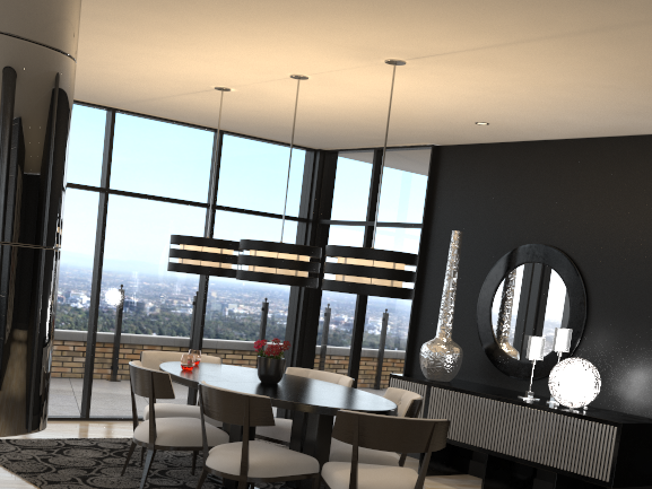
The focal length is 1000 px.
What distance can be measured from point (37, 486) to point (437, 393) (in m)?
3.25

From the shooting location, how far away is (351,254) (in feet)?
18.4

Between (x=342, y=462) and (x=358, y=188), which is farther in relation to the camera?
(x=358, y=188)

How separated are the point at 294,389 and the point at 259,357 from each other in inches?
13.4

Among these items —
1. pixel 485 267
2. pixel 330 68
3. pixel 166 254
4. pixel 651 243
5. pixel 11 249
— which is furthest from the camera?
pixel 166 254

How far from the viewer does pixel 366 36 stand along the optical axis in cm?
539

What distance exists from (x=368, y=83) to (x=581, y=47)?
170 centimetres

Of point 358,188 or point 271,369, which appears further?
point 358,188

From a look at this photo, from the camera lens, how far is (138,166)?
353 inches

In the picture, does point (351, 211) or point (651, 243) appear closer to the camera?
point (651, 243)

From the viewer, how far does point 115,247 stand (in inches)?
349

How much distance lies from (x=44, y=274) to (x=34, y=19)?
0.75m

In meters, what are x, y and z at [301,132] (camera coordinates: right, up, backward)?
(-0.23, 0.97, -9.09)

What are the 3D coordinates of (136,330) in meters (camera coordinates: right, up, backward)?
(-1.73, -0.77, -9.00)

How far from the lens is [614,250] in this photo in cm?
746

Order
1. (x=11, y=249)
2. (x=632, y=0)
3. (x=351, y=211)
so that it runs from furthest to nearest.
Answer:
(x=351, y=211) → (x=632, y=0) → (x=11, y=249)

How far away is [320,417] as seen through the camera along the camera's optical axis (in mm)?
5976

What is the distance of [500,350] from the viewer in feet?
26.7

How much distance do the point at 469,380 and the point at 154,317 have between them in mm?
2914

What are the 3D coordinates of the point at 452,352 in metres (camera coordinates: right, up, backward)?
(1.01, -0.86, -7.99)

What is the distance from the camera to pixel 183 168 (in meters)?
9.25

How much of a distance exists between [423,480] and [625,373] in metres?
2.53

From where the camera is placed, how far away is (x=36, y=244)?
306 centimetres
